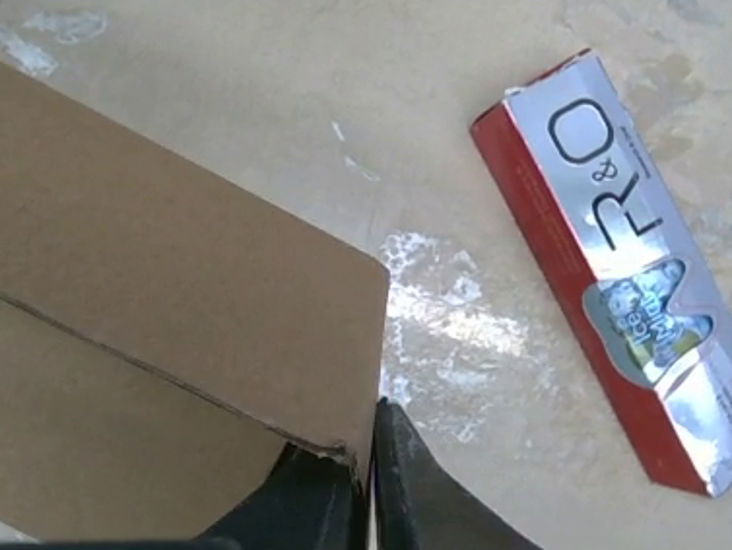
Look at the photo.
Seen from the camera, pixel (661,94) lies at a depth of 36.1 cm.
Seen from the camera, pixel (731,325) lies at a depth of 31.2 cm.
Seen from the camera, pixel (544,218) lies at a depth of 31.9 cm.
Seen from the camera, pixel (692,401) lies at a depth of 30.7 cm.
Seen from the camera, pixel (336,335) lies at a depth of 11.8 cm.
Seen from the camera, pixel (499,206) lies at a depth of 34.4 cm.
